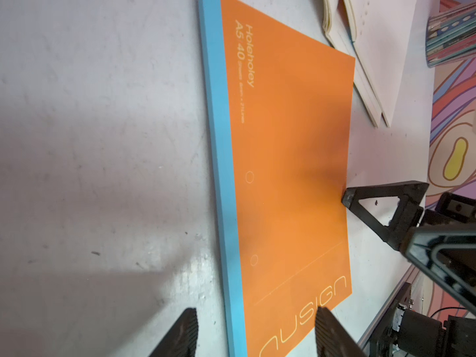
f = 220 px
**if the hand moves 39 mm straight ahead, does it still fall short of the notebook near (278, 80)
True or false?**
true

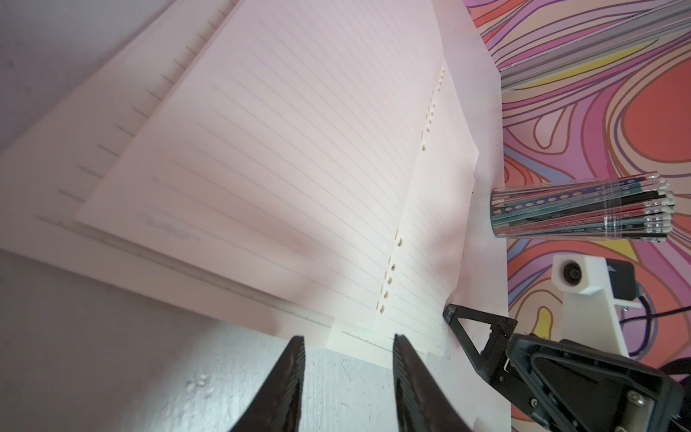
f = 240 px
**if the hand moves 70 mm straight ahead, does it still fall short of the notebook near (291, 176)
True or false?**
false

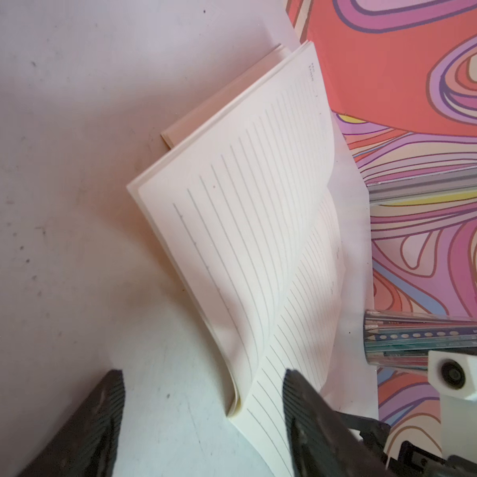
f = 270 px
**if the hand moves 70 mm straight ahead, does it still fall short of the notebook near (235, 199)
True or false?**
false

